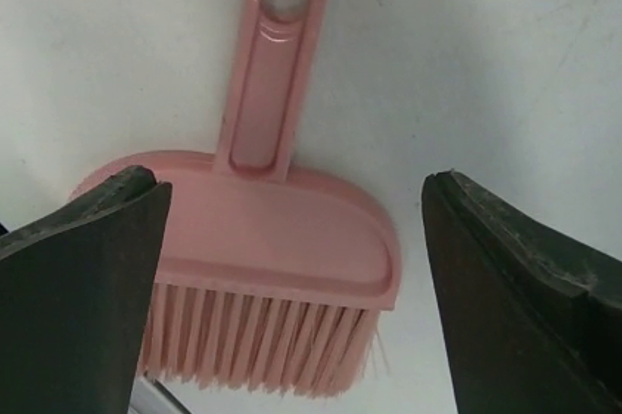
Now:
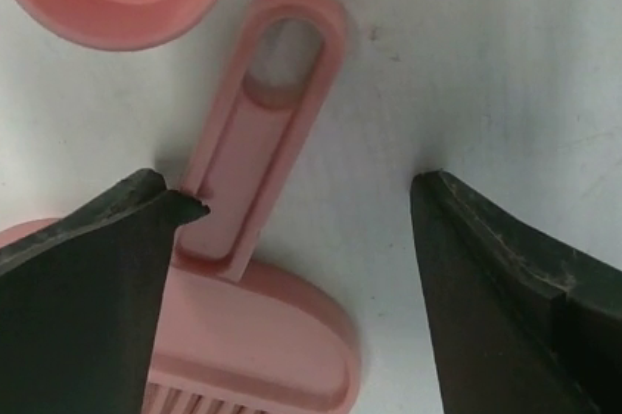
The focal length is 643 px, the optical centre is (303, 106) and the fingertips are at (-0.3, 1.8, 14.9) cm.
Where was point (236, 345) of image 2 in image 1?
[293, 247]
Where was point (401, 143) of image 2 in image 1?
[405, 42]
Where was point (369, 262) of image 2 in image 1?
[395, 155]
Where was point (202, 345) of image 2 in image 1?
[263, 251]
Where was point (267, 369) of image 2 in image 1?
[323, 265]
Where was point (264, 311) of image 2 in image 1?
[311, 209]
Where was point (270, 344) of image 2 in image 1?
[322, 242]
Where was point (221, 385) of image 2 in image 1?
[286, 286]
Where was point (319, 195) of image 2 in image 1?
[345, 99]
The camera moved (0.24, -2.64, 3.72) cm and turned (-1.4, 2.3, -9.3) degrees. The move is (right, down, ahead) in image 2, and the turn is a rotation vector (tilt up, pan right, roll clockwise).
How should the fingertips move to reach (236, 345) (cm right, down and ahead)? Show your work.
Same point in image 1: (293, 247)
Lens distortion: small
Without the rotation = (293, 247) rotated by (1.4, -2.3, 9.3) degrees = (246, 225)
Disparity in y = 225 − 345 = -120 px
Pixels from centre = 225 − 106 = 119 px
Depth = (focal length × move down − pixels from centre × move ahead) ÷ disparity = (643 × (-2.64) − 119 × 3.72) ÷ (-120) = (-1697.52 − 442.68) ÷ (-120) = -2140.2 ÷ (-120) = 17.8 cm
Right of the camera = (x − centre x) × depth ÷ focal length = (236 − 303) × 17.8 ÷ 643 = -1.9 cm
Down from the camera = (y − centre y) × depth ÷ focal length = (345 − 106) × 17.8 ÷ 643 = 6.6 cm
From the fingertips = (right, down, depth) − fingertips = (-1.9, 6.6, 17.8) − (-0.3, 1.8, 14.9) = (-1.6, 4.8, 2.9) cm
Between the fingers? no
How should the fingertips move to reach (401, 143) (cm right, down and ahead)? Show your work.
Same point in image 1: (405, 42)
Lens distortion: small
Without the rotation = (405, 42) rotated by (1.4, -2.3, 9.3) degrees = (389, 42)
Disparity in y = 42 − 143 = -101 px
Pixels from centre = 42 − 106 = -64 px
Depth = (focal length × move down − pixels from centre × move ahead) ÷ disparity = (643 × (-2.64) − (-64) × 3.72) ÷ (-101) = (-1697.52 − (-238.08)) ÷ (-101) = -1459.44 ÷ (-101) = 14.4 cm
Right of the camera = (x − centre x) × depth ÷ focal length = (401 − 303) × 14.4 ÷ 643 = 2.2 cm
Down from the camera = (y − centre y) × depth ÷ focal length = (143 − 106) × 14.4 ÷ 643 = 0.8 cm
From the fingertips = (right, down, depth) − fingertips = (2.2, 0.8, 14.4) − (-0.3, 1.8, 14.9) = (2.5, -1.0, -0.5) cm
Between the fingers? maybe
